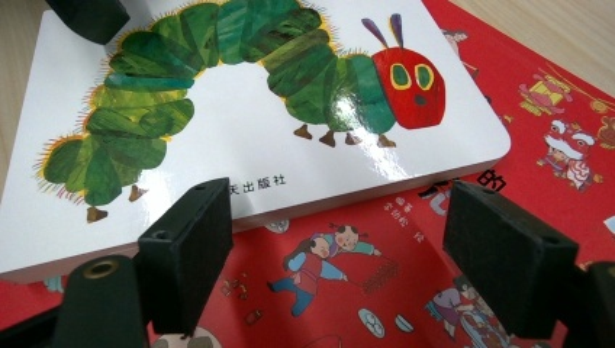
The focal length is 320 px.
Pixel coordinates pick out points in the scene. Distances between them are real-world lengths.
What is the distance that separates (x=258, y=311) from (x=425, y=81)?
100mm

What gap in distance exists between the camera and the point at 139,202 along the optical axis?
0.09 meters

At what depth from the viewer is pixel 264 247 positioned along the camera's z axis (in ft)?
0.36

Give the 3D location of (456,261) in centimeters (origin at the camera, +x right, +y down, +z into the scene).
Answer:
(4.6, 2.7, 9.6)

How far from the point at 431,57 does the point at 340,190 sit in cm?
7.4

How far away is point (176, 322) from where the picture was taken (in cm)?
6.2

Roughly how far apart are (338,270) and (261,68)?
0.08 metres

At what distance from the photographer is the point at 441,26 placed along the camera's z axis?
15.9 centimetres

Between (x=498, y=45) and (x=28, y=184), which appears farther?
(x=498, y=45)

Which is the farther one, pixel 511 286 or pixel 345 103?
pixel 345 103

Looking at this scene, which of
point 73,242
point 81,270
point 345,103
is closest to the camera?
point 81,270

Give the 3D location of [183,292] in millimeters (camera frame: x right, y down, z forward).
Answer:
(-24, 23, 61)

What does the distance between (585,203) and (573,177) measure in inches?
0.42

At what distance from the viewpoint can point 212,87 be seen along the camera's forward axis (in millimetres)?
114

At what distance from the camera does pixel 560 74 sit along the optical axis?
142 mm

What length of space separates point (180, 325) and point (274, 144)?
5.7 cm

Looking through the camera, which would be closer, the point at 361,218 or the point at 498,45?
the point at 361,218

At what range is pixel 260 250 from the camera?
0.11 metres

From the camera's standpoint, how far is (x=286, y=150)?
0.10 meters

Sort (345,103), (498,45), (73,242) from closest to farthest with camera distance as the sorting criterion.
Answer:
(73,242) → (345,103) → (498,45)

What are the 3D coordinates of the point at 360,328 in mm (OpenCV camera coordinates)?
(17, 48, 98)

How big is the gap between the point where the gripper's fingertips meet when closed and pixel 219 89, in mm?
55

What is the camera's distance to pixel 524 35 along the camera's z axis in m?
0.17

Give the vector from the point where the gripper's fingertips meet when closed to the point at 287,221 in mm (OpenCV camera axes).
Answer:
(-16, 11, 2)

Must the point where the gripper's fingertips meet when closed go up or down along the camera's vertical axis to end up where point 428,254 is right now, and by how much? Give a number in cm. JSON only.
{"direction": "down", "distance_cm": 2.1}

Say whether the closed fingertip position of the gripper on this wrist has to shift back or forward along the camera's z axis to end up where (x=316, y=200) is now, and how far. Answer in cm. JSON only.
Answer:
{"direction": "back", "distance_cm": 1.9}

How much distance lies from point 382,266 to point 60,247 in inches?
3.76
